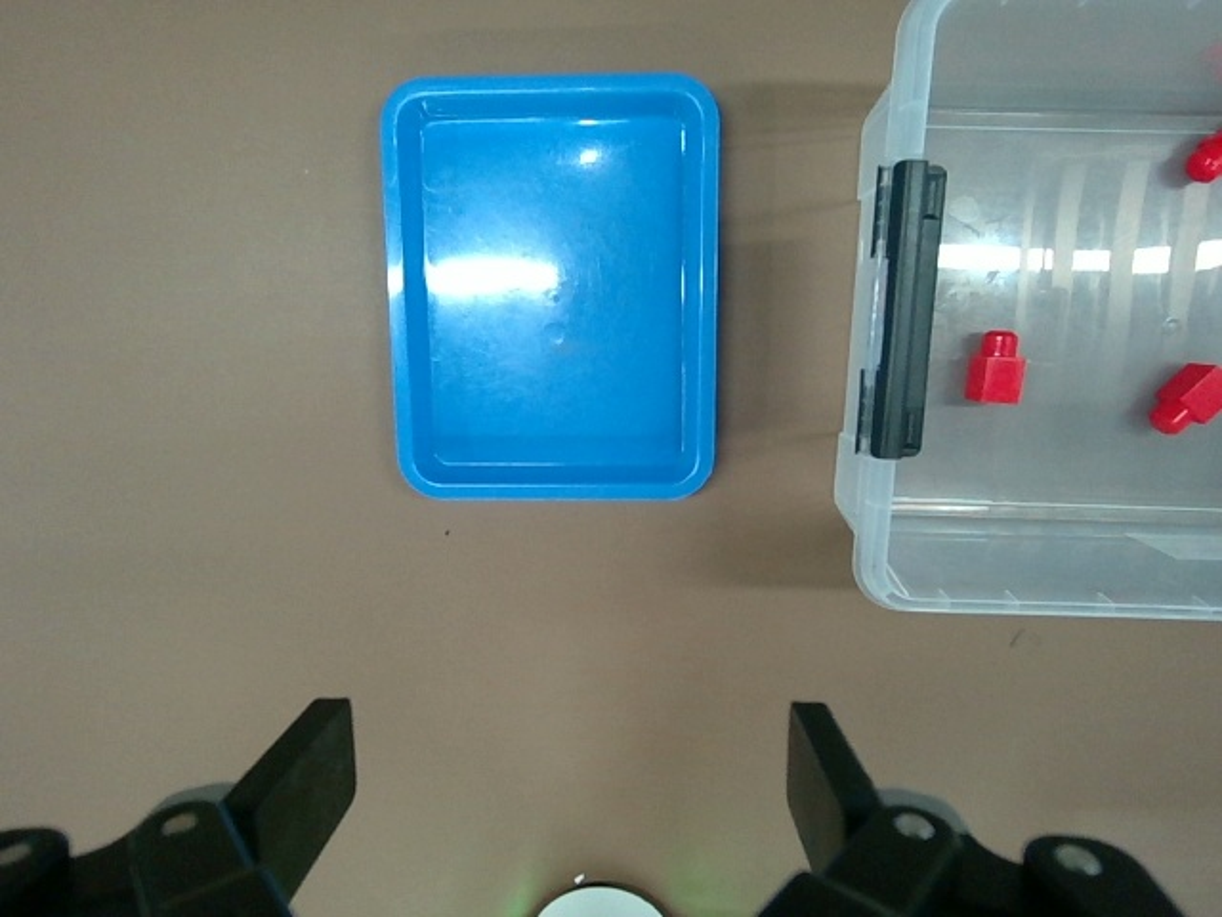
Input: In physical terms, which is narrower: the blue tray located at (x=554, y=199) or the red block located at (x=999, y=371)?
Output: red block
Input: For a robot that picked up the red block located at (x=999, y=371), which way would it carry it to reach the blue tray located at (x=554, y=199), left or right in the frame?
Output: left
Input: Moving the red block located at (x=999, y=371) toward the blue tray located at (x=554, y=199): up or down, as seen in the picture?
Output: up
